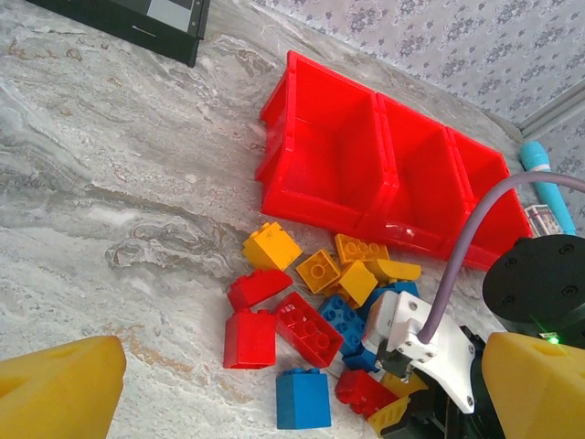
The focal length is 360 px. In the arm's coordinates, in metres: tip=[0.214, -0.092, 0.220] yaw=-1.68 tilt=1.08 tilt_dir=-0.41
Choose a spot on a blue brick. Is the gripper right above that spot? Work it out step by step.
Blue brick: at (303, 407)
Spot straight below the gripper: (157, 406)
Gap right in the image ≈ 0.101 m
Gap up in the image ≈ 0.002 m
Image right, in the arm's axes = (cos(yaw), sin(yaw)) = (cos(-1.68), sin(-1.68)) = (-0.109, -0.994)
Image up, in the arm's axes = (-sin(yaw), cos(yaw)) = (0.994, -0.109)
Move = gap right × image right + gap up × image up = 0.101 × (-0.109, -0.994) + 0.002 × (0.994, -0.109) = (-0.009, -0.101) m
New position = tip + move = (0.214, -0.092) + (-0.009, -0.101) = (0.205, -0.193) m
Distance to move = √((-0.009)² + (-0.101)²) = 0.101 m
Lined up (within 0.02 m)? 0.101 ≥ 0.02, so no
